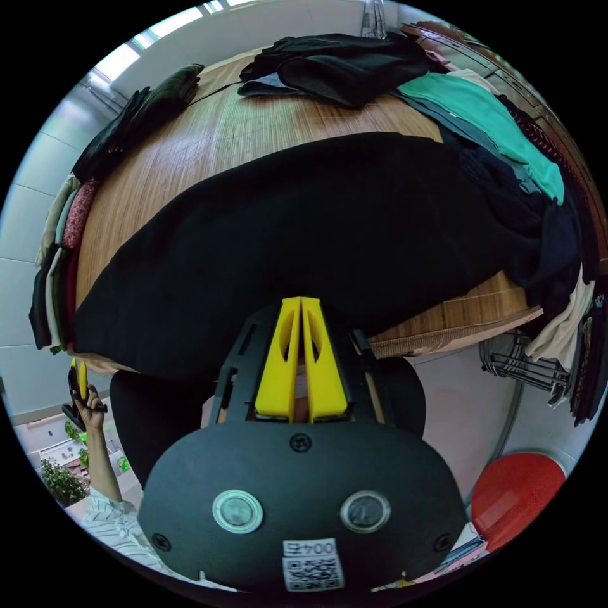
can see the black pants = Yes
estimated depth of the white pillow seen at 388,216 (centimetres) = Not in this picture
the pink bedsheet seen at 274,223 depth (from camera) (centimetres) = Not in the image
